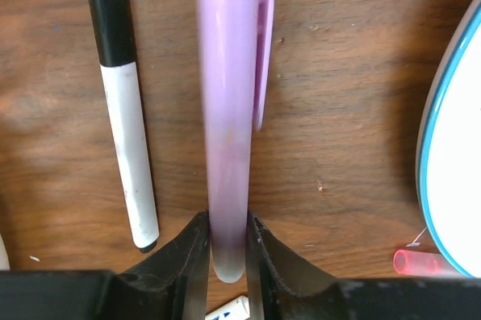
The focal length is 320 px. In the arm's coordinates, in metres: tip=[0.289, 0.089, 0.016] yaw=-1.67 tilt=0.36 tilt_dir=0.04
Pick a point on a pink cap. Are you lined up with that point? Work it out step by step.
Pink cap: at (415, 263)
Spot straight below the gripper: (226, 218)
Error right in the image ≈ 0.097 m
Error up in the image ≈ -0.028 m
Image right, in the arm's axes = (cos(yaw), sin(yaw)) = (cos(-1.67), sin(-1.67)) = (-0.099, -0.995)
Image up, in the arm's axes = (-sin(yaw), cos(yaw)) = (0.995, -0.099)
Move = error right * image right + error up * image up = 0.097 * (-0.099, -0.995) + (-0.028) * (0.995, -0.099) = (-0.037, -0.094) m
New position = tip + move = (0.289, 0.089) + (-0.037, -0.094) = (0.252, -0.005) m
Distance to move = sqrt((-0.037)^2 + (-0.094)^2) = 0.101 m
Lined up (within 0.02 m)? 0.101 >= 0.02, so no
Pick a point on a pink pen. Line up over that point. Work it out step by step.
Pink pen: at (234, 10)
Spot straight below the gripper: (226, 218)
Error right in the image ≈ 0.004 m
Error up in the image ≈ 0.088 m
Image right, in the arm's axes = (cos(yaw), sin(yaw)) = (cos(-1.67), sin(-1.67)) = (-0.099, -0.995)
Image up, in the arm's axes = (-sin(yaw), cos(yaw)) = (0.995, -0.099)
Move = error right * image right + error up * image up = 0.004 * (-0.099, -0.995) + 0.088 * (0.995, -0.099) = (0.087, -0.013) m
New position = tip + move = (0.289, 0.089) + (0.087, -0.013) = (0.376, 0.076) m
Distance to move = sqrt(0.087^2 + (-0.013)^2) = 0.088 m
Lined up to begin with (within 0.02 m)? 0.088 >= 0.02, so no
